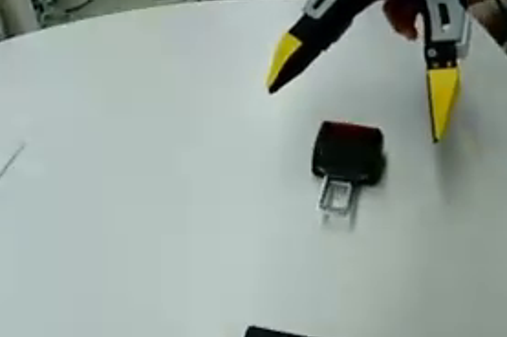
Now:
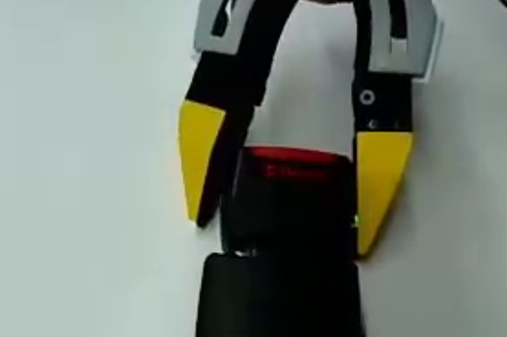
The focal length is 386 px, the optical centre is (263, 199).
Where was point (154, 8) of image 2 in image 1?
[224, 93]
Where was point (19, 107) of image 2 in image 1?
[105, 173]
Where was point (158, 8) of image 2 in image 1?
[227, 93]
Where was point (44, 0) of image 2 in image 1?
[126, 69]
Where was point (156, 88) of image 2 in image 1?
[222, 174]
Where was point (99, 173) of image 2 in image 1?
[172, 242]
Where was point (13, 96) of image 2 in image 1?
[100, 162]
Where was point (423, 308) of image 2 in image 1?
out of view
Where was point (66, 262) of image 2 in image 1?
[141, 309]
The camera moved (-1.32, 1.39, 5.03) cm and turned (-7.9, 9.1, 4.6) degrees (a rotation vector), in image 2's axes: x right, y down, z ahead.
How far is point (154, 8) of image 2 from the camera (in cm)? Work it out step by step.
Match in image 1: (224, 93)
Lens distortion: too large to triangulate
Depth ≈ 28.5 cm
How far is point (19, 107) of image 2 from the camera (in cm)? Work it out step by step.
Match in image 1: (105, 173)
Lens distortion: too large to triangulate
Depth ≈ 21.3 cm
